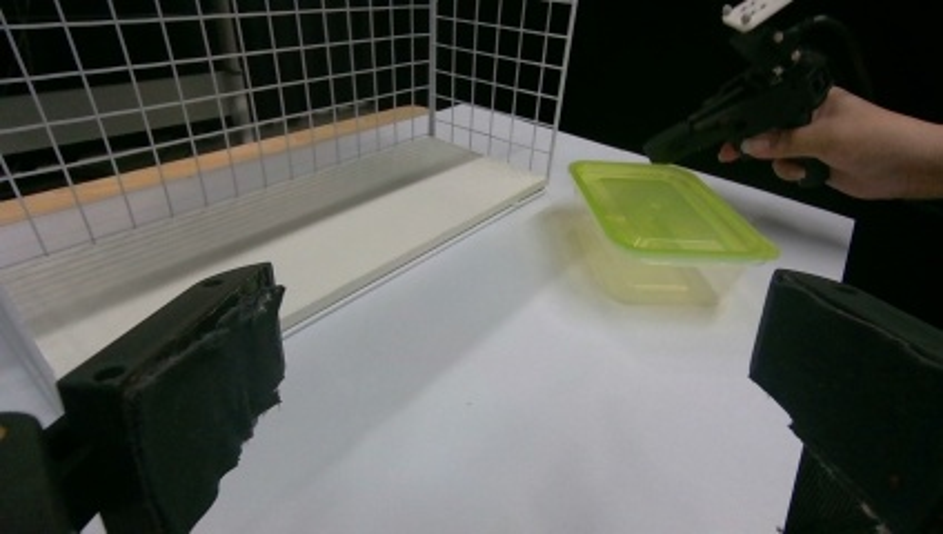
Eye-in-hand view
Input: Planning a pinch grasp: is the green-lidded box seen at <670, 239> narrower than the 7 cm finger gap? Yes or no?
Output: No
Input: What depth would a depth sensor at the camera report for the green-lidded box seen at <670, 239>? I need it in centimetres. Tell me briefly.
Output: Depth: 31.5 cm.
